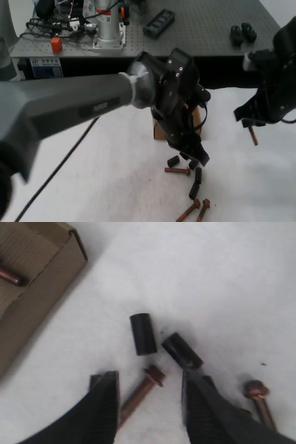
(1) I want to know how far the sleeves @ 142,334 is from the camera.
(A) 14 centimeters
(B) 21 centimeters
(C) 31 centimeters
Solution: B
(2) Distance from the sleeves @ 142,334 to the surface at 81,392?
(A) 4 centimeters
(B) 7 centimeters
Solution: B
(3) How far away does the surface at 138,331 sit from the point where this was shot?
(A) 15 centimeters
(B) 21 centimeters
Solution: B
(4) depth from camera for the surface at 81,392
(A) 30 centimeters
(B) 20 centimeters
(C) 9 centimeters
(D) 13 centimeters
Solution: B
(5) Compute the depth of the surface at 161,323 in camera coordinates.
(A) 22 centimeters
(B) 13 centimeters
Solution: A
